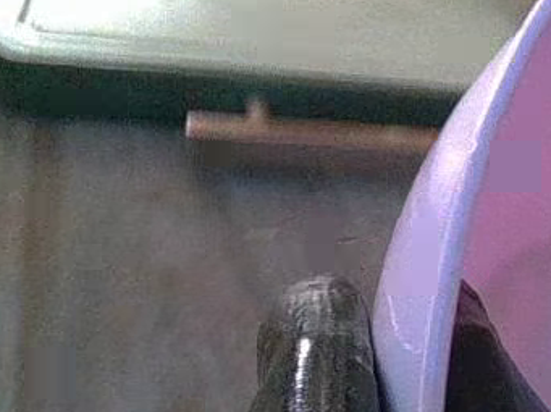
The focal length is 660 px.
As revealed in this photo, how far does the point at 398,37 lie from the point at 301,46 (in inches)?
2.02

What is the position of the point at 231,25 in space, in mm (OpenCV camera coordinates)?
(-16, -70, 264)

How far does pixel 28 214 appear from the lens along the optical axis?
191mm

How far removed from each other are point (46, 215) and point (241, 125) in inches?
2.60

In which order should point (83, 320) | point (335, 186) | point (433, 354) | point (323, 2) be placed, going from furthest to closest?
point (323, 2)
point (335, 186)
point (83, 320)
point (433, 354)

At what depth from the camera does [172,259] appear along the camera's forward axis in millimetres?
185

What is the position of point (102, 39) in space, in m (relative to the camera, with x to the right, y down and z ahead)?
(-0.059, -0.057, 0.236)

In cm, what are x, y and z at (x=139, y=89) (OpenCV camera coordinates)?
(-4.7, -4.0, 23.7)

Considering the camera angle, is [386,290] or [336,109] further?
[336,109]

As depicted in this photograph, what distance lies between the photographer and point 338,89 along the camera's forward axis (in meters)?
0.24

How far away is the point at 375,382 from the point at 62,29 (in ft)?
0.67

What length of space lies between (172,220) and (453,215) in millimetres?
143

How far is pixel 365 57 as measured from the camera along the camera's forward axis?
0.26 m

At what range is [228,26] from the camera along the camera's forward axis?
262mm

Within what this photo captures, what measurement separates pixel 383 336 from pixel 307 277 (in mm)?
114

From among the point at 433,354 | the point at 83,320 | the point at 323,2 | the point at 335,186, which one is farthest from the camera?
the point at 323,2

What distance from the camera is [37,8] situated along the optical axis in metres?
0.25

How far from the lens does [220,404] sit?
14.9 cm

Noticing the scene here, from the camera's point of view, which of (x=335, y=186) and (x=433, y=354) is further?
(x=335, y=186)

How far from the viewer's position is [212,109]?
9.56 inches

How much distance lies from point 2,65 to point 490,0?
0.801 feet

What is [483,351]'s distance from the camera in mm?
63

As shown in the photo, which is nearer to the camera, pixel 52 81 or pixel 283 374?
pixel 283 374
